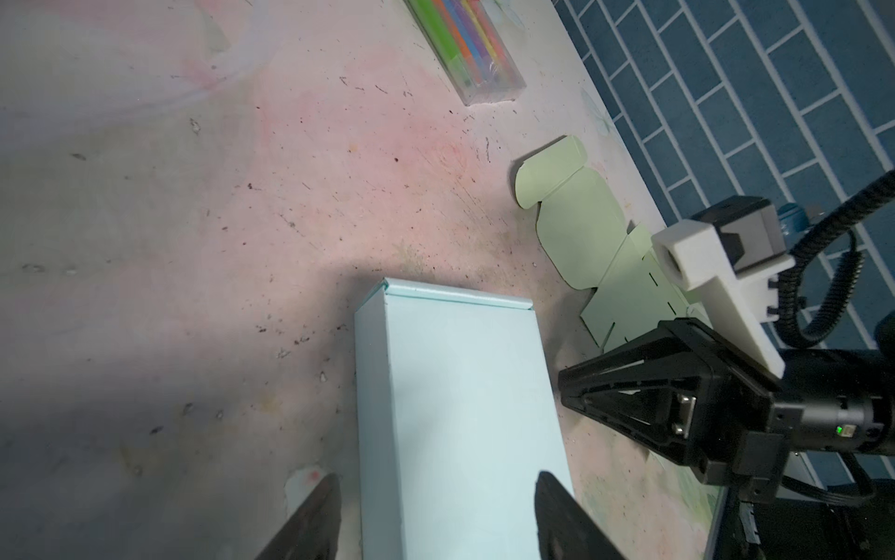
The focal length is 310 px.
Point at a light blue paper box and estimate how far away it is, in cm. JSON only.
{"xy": [458, 424], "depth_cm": 14.2}
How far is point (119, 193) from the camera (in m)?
0.136
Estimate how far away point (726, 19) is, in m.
0.465
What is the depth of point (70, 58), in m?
0.142
